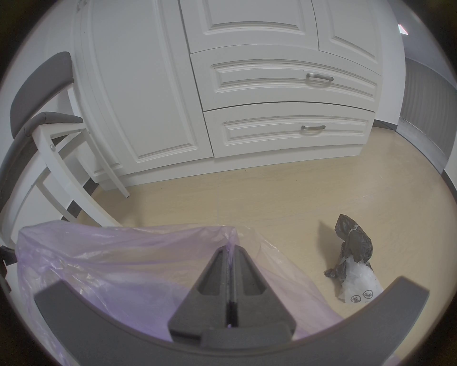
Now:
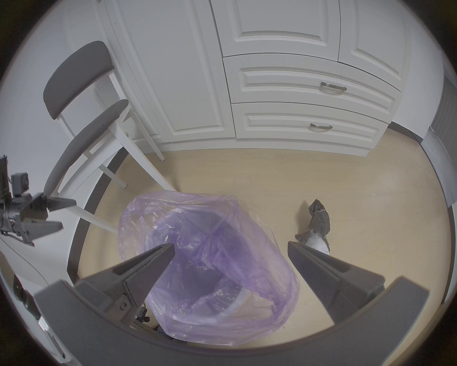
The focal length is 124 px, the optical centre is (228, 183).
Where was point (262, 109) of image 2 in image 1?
[242, 114]
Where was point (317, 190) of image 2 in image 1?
[330, 204]
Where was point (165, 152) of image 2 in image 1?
[130, 187]
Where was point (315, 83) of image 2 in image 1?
[300, 76]
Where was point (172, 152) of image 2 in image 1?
[138, 186]
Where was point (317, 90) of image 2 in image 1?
[303, 84]
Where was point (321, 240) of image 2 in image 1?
[366, 268]
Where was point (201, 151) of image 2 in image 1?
[173, 181]
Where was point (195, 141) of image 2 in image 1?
[164, 169]
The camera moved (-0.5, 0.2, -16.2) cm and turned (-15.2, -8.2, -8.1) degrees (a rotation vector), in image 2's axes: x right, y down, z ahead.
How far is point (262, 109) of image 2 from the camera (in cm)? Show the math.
In image 1: (242, 114)
Lens distortion: too large to triangulate
Depth by eye ≈ 45.1 cm
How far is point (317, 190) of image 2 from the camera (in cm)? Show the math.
In image 1: (330, 204)
Lens distortion: too large to triangulate
Depth by eye ≈ 46.4 cm
